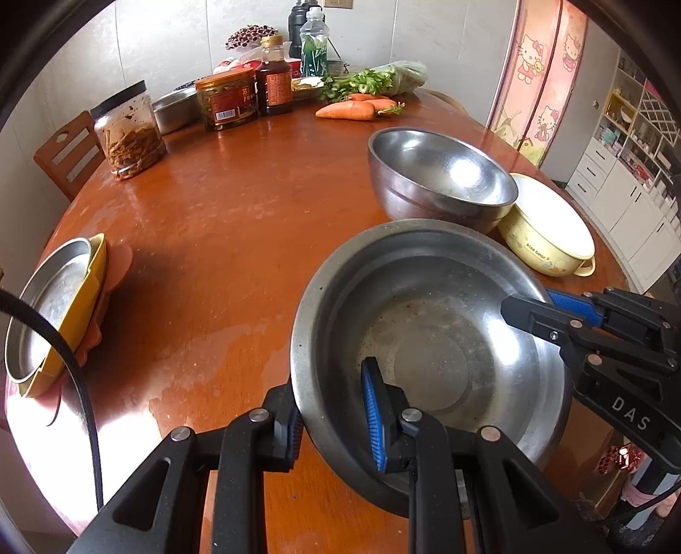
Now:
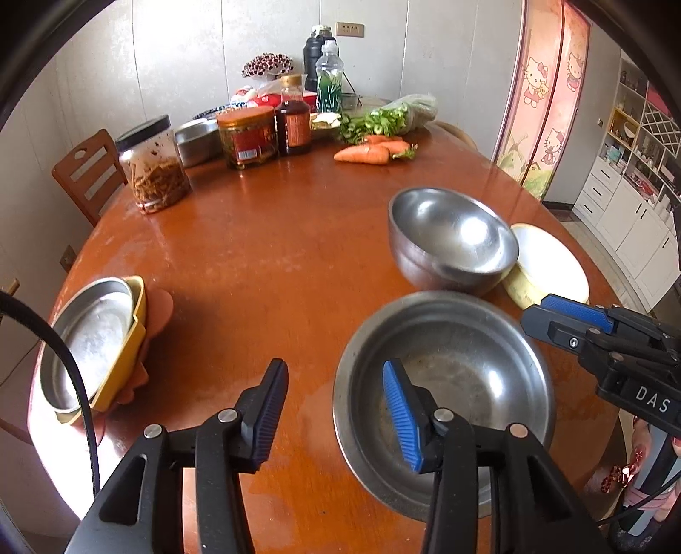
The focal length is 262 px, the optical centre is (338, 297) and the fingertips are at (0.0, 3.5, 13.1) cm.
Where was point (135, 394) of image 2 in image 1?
[88, 356]
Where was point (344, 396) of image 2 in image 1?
[306, 344]
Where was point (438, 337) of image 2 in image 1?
[429, 277]
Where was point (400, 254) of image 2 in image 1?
[383, 190]
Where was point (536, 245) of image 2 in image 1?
[536, 197]
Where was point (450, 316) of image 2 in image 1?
[444, 251]
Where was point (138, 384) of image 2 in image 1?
[91, 345]
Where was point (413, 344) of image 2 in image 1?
[398, 285]
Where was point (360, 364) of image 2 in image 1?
[330, 303]
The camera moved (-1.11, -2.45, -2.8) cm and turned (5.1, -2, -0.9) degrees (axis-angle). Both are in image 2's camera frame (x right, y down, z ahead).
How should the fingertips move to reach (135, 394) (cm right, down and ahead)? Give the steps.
Same point in image 1: (88, 356)
Lens distortion: too large to triangulate
Depth by eye ≈ 15.7 cm
Right of the camera ≈ -16.7 cm
Down from the camera ≈ 8.0 cm
From the fingertips = (right, down, depth) - fingertips = (-16.7, 8.0, 15.7) - (0.0, 3.5, 13.1) = (-16.7, 4.5, 2.6) cm
Between the fingers? no
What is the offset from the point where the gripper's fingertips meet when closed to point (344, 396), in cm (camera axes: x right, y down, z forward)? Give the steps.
Same point in image 1: (306, 344)
Lens distortion: too large to triangulate
Depth by eye ≈ 12.9 cm
Right of the camera ≈ 0.4 cm
Down from the camera ≈ 5.1 cm
From the fingertips = (right, down, depth) - fingertips = (0.4, 5.1, 12.9) - (0.0, 3.5, 13.1) = (0.4, 1.6, -0.2) cm
Between the fingers? maybe
